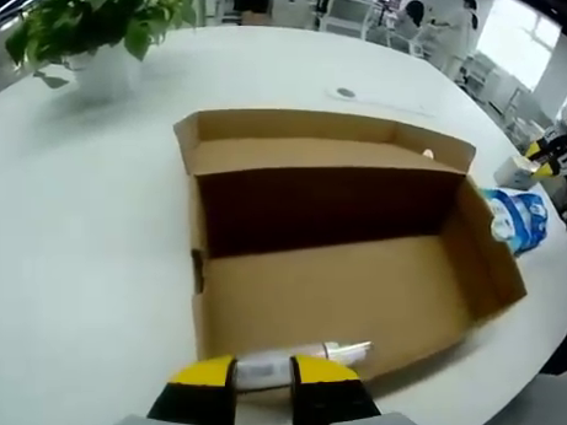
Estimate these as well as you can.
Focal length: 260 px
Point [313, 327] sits 21.0 cm from the camera.
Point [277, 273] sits 23.7 cm from the camera.
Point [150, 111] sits 37.7 cm from the camera.
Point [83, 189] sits 26.5 cm from the camera.
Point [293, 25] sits 237.1 cm from the camera.
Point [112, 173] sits 28.6 cm from the camera.
